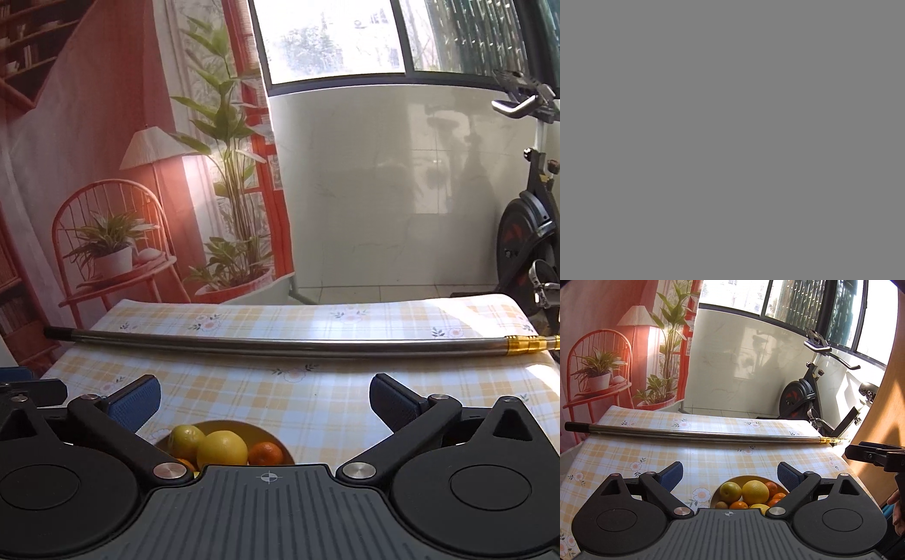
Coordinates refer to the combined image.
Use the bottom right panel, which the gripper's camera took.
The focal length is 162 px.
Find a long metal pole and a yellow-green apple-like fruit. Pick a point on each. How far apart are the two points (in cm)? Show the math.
Long metal pole: pixel (698, 435), depth ~ 46.7 cm
Yellow-green apple-like fruit: pixel (730, 492), depth ~ 30.2 cm
Difference across the image ~ 13.9 cm
Depth difference = 46.7 - 30.2 = 16.5 cm
Total distance = sqrt(difference across the image**2 + depth difference**2) = sqrt(13.9**2 + 16.5**2) = 21.6 cm
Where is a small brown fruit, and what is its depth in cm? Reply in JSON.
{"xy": [721, 505], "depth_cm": 28.9}
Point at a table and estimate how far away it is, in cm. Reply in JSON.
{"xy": [710, 463], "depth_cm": 41.7}
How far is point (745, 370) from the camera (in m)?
1.52
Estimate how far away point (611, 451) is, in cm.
35.3
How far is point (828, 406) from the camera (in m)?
1.30
